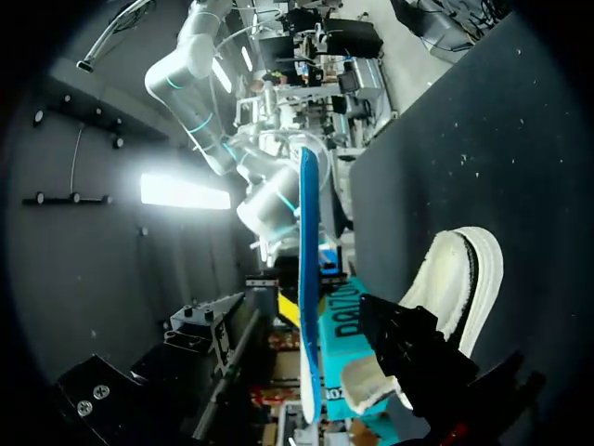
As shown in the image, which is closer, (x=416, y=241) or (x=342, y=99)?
(x=416, y=241)

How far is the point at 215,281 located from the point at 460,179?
4.496 m

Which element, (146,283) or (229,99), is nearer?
(146,283)

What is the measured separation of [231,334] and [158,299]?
3194 mm

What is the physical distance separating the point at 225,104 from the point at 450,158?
4950 mm

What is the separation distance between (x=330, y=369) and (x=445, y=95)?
0.470m

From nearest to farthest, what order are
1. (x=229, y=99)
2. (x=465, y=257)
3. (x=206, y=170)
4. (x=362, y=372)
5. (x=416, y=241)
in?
(x=465, y=257), (x=362, y=372), (x=416, y=241), (x=206, y=170), (x=229, y=99)

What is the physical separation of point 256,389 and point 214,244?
9.974 ft

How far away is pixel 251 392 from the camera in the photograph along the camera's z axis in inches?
84.75

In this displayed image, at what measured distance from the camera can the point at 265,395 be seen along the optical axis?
207.1 cm

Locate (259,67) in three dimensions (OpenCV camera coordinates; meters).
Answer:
(-1.215, -4.553, 4.068)

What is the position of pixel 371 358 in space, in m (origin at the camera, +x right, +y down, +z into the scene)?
(0.085, 0.158, 0.191)

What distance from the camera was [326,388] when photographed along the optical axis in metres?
0.315

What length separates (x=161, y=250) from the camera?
2.431 meters

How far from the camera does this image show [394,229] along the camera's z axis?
353 millimetres

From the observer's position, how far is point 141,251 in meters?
2.013

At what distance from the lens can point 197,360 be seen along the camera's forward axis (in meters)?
0.052

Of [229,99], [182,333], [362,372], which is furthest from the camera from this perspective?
[229,99]

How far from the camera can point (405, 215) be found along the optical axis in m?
0.303

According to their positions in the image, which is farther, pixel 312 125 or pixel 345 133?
pixel 312 125

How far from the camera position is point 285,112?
11.490 ft

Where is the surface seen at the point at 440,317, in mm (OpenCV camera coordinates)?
(113, 73, 119)

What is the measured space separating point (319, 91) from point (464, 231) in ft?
7.124
